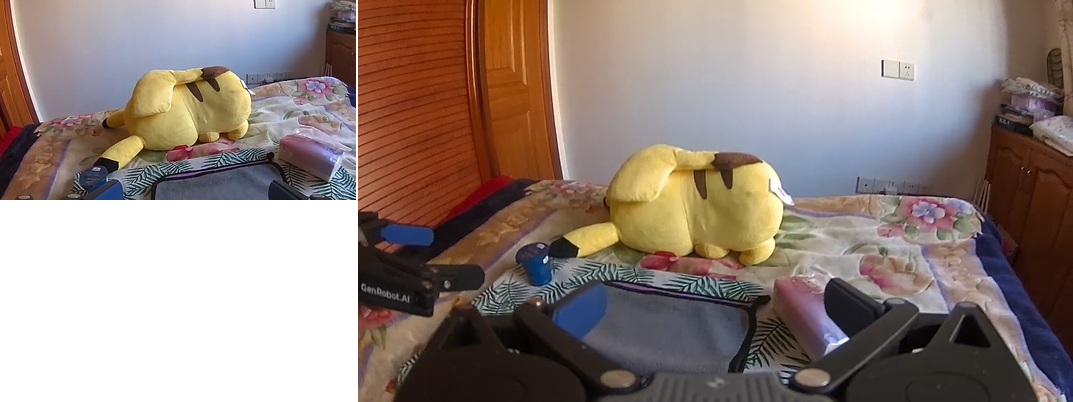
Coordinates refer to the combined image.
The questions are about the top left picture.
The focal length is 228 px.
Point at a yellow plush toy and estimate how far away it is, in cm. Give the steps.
Position in the image: (186, 107)
Endpoints: (159, 69), (178, 147)
Size in pixels = sqrt((178 - 159)^2 + (147 - 69)^2) = 80 px
True size: about 22.9 cm
Depth = focal length * true size / size in pixels = 228 * 22.9 / 80 = 65.3 cm
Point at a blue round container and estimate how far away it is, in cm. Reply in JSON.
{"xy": [93, 177], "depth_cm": 44.5}
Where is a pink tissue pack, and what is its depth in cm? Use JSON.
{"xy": [314, 156], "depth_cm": 46.4}
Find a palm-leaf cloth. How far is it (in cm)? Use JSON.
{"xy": [140, 177], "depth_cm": 53.8}
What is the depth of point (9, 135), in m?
0.623
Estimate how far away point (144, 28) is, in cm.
144.4
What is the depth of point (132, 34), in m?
1.453
